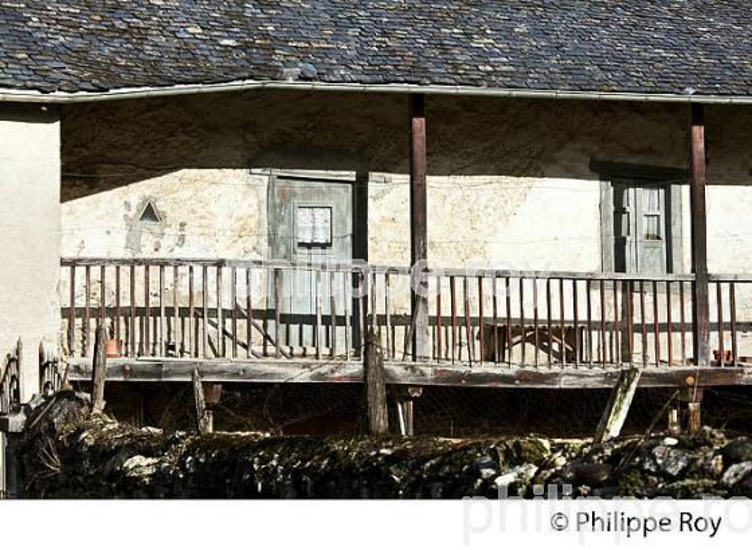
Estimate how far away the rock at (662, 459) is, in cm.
778.1
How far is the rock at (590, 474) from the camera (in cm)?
797.3
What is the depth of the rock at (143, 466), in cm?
1091.4
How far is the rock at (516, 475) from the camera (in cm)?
829.7
